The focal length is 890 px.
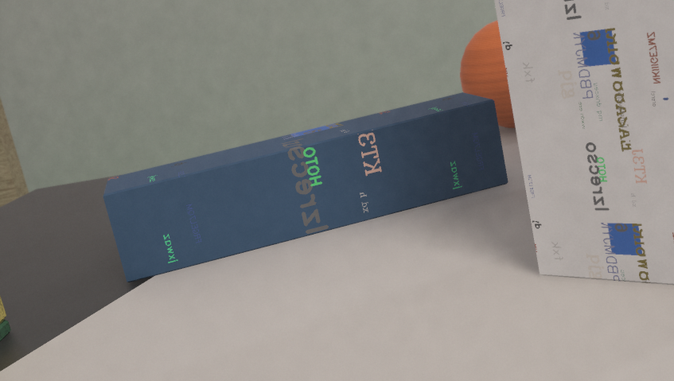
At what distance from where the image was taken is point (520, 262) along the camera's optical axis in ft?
1.119

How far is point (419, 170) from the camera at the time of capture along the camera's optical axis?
444 mm

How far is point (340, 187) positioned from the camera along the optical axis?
17.23 inches

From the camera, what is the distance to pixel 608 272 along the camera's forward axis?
0.304 metres

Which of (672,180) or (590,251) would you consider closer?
(672,180)

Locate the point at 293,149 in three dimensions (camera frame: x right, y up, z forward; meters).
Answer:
(-0.021, 0.020, 0.429)

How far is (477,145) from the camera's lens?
1.470ft

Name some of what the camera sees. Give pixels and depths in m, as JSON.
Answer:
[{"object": "box", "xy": [303, 184], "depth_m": 0.434}]

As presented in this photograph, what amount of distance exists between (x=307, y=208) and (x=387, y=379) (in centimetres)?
17.7

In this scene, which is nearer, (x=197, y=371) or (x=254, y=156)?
(x=197, y=371)

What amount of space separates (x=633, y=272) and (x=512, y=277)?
4.6 centimetres

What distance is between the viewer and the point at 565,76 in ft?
0.959

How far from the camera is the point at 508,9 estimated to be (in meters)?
0.298

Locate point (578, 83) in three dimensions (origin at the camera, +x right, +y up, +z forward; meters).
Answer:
(0.079, 0.035, 0.290)

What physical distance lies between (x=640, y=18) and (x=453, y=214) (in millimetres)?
170

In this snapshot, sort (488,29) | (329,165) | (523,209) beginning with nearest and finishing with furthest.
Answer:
(523,209) → (329,165) → (488,29)

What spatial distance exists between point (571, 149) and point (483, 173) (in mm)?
153

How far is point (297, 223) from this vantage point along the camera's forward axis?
437 millimetres
